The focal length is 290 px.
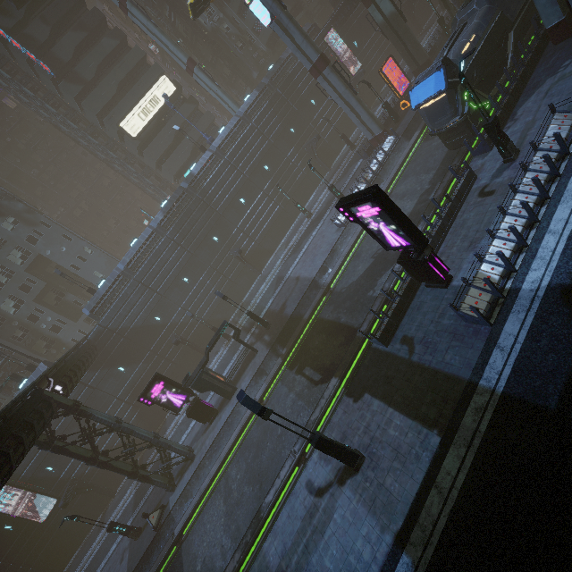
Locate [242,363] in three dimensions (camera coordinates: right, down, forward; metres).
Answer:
(-3.89, 6.94, 25.67)

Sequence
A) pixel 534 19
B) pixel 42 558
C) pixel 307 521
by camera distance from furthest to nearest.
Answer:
pixel 42 558
pixel 534 19
pixel 307 521

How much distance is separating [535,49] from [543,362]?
66.1 ft

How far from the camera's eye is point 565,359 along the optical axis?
8273mm

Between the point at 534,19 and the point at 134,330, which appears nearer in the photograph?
the point at 534,19

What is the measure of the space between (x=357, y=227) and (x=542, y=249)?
14536 mm

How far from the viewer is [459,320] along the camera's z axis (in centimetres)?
1157

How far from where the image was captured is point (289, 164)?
3875 centimetres

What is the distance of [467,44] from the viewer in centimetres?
1722

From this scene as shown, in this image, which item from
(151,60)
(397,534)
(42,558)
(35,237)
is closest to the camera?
(397,534)

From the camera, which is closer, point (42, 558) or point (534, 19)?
point (534, 19)

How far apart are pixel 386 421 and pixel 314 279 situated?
47.2ft

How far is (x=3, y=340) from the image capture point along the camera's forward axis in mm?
38438

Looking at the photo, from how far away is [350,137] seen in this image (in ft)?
139

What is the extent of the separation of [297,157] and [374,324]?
99.3 ft

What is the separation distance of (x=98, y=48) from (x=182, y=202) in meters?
26.7

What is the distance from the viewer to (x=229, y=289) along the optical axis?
36.3 meters

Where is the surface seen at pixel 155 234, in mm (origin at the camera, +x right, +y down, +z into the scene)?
(-15090, -5963, 33188)

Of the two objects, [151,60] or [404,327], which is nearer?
[404,327]

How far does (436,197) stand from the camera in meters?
18.2

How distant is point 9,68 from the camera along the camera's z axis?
42969mm

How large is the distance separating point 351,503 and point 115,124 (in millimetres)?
50304

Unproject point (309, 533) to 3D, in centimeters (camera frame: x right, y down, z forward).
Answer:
(94, 977, 1130)
